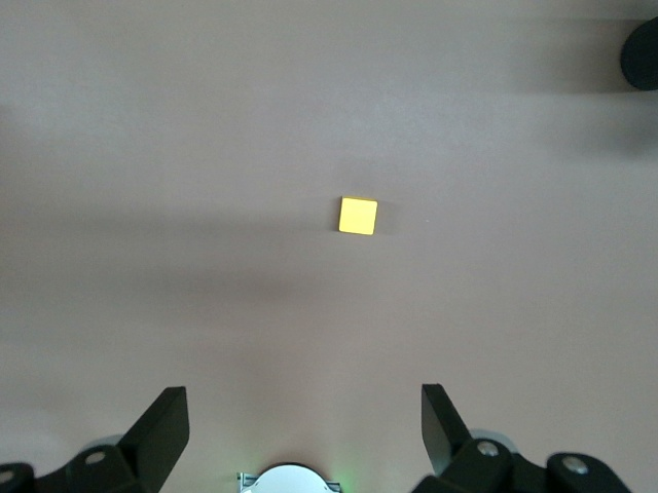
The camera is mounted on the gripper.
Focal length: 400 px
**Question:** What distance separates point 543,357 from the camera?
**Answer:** about 26.2 inches

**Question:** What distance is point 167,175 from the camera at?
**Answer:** about 24.1 inches

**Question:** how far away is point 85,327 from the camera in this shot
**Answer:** about 26.3 inches

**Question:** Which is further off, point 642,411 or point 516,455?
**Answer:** point 642,411

